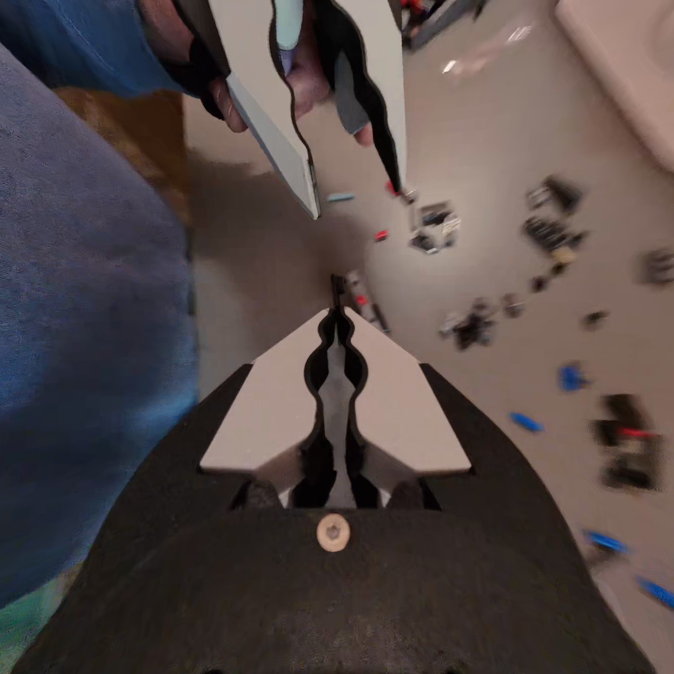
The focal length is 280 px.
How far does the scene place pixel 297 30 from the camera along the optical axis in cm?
14.9

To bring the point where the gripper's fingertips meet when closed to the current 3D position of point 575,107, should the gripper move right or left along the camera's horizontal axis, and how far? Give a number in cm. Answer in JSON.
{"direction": "right", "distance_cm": 19.8}

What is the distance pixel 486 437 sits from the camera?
71 mm

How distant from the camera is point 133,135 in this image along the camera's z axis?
0.635 meters

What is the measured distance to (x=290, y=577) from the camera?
44 millimetres

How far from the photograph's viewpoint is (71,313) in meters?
0.157

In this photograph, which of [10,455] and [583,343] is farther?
[583,343]

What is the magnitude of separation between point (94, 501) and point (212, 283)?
180 millimetres

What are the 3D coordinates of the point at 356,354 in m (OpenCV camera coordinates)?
(0.007, 0.006, 0.101)

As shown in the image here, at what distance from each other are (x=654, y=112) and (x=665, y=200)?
0.250 feet

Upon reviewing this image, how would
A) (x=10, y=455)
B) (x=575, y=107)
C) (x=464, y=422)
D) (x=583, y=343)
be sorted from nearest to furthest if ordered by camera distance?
(x=464, y=422) → (x=10, y=455) → (x=583, y=343) → (x=575, y=107)

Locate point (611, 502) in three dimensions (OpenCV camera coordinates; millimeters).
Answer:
(160, 97, 165)

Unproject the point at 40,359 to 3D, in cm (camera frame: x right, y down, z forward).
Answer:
(-14.8, 1.2, 14.2)

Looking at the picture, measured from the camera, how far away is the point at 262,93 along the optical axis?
0.397 feet

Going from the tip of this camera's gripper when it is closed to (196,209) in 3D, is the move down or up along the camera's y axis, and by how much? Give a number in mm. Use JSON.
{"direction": "up", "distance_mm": 116}

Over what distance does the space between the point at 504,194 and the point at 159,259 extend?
0.930ft

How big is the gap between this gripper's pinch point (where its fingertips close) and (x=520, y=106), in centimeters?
26.1

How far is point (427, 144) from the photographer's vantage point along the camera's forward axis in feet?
0.835

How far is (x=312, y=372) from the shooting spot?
0.312 feet

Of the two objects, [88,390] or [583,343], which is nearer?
[88,390]

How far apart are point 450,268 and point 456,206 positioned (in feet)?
0.187

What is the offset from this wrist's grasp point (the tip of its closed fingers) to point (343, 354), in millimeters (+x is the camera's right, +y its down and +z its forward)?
(4, 28, 69)

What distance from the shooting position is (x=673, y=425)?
168 millimetres

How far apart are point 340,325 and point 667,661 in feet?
0.784

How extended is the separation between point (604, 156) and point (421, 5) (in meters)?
0.218

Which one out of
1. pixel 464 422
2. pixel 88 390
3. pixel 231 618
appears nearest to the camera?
pixel 231 618

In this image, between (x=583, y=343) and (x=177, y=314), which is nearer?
(x=583, y=343)
